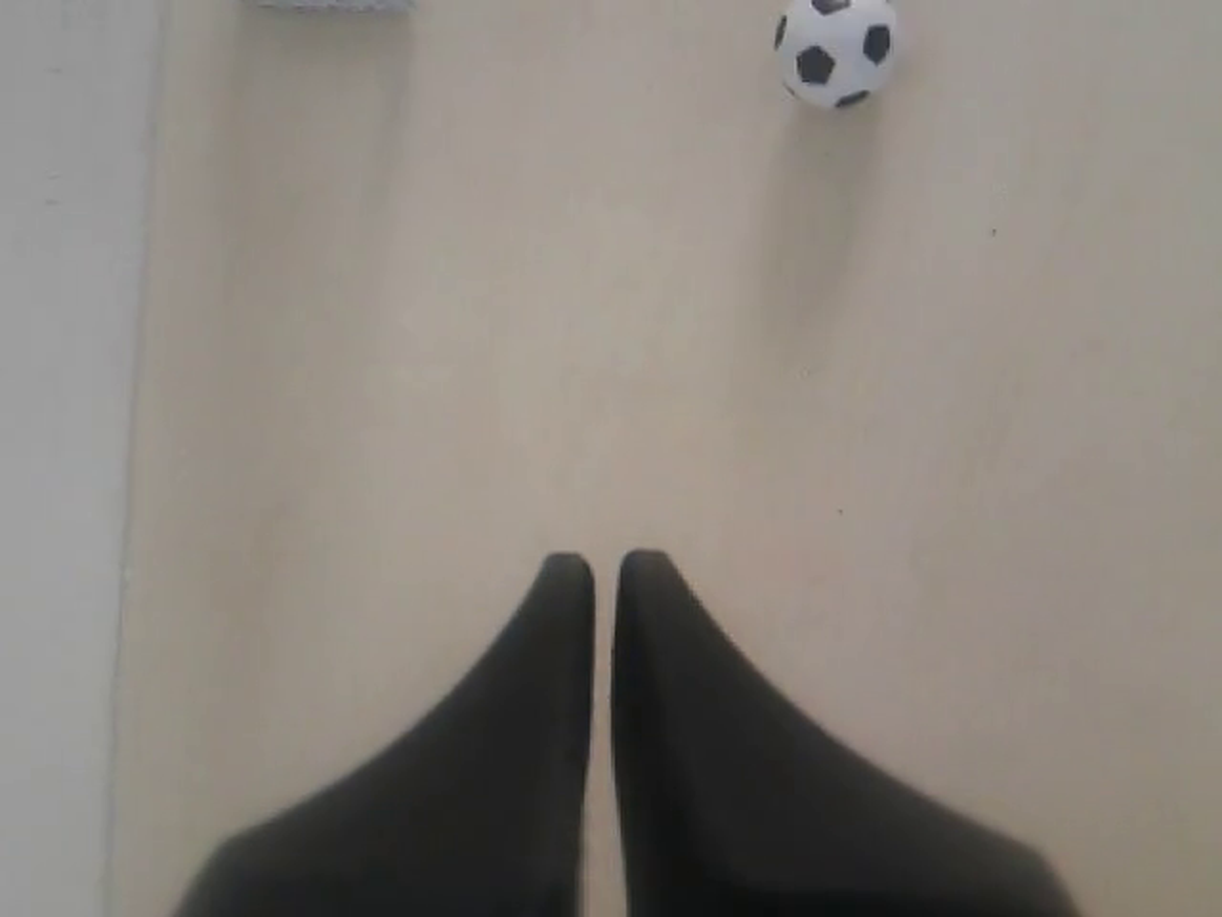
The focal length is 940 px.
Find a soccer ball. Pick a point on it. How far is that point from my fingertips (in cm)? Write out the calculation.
Where the fingertips would meet: at (620, 666), depth ≈ 12.0 cm
Soccer ball: at (835, 50), depth ≈ 25.9 cm
Ahead = object depth − fingertip depth = 25.9 − 12.0 = 13.9 cm
Right of the fingertips ≈ 6.1 cm
Down from the fingertips ≈ -13.2 cm
Distance = √(ahead² + right² + down²) = √(13.9² + 6.1² + (-13.2)²) = 20.1 cm
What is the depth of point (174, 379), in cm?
44.7
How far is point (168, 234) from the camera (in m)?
0.440
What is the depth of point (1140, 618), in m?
0.265
